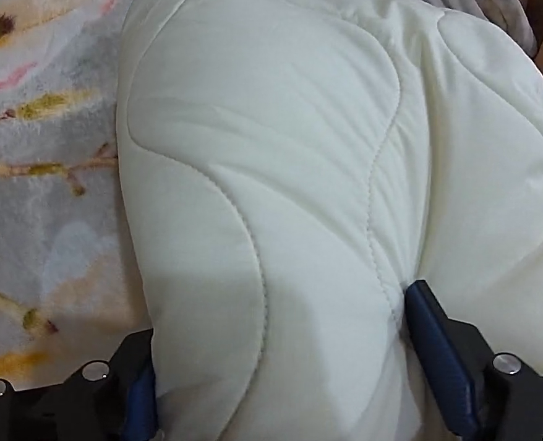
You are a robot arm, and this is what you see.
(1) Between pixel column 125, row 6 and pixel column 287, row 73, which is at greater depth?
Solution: Pixel column 125, row 6.
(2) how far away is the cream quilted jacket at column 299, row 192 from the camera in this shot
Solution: 4.3 inches.
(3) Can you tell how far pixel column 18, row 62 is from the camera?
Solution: 10.3 inches.
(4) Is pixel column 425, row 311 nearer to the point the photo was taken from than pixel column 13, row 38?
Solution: Yes.
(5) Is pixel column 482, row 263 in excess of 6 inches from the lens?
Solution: No.
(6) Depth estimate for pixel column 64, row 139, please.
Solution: 9.6 inches.
